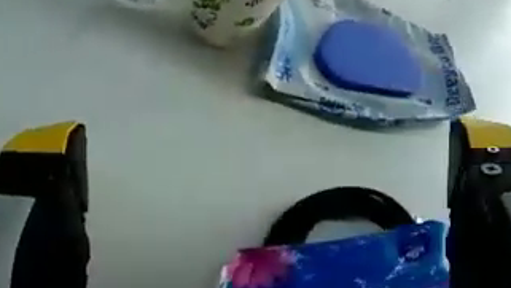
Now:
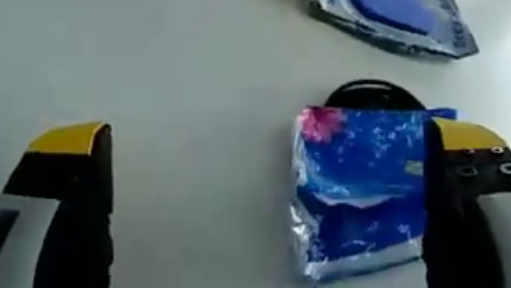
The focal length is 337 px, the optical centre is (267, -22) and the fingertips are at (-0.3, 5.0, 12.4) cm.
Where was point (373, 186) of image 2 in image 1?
out of view
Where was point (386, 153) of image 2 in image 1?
out of view
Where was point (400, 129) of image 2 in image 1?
[369, 264]
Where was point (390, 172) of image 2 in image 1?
out of view
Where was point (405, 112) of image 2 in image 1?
[378, 234]
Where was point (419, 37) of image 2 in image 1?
[402, 103]
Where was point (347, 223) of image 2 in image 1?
out of view
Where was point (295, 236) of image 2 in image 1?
out of view
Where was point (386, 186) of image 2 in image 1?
out of view
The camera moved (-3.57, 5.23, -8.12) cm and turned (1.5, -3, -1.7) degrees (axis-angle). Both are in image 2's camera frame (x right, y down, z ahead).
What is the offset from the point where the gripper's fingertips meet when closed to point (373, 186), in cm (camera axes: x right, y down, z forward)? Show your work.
Same point in image 1: out of view, so can't triangulate
Estimated depth ≈ 15.6 cm
Right of the camera ≈ 5.9 cm
Down from the camera ≈ 11.7 cm
From the fingertips = (right, down, depth) - fingertips = (5.9, 11.7, 15.6) - (-0.3, 5.0, 12.4) = (6.2, 6.7, 3.2) cm
Between the fingers? no
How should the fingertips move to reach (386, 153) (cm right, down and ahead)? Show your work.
Same point in image 1: out of view, so can't triangulate
Estimated depth ≈ 18.0 cm
Right of the camera ≈ 7.4 cm
Down from the camera ≈ 10.9 cm
From the fingertips = (right, down, depth) - fingertips = (7.4, 10.9, 18.0) - (-0.3, 5.0, 12.4) = (7.7, 5.9, 5.6) cm
Between the fingers? no
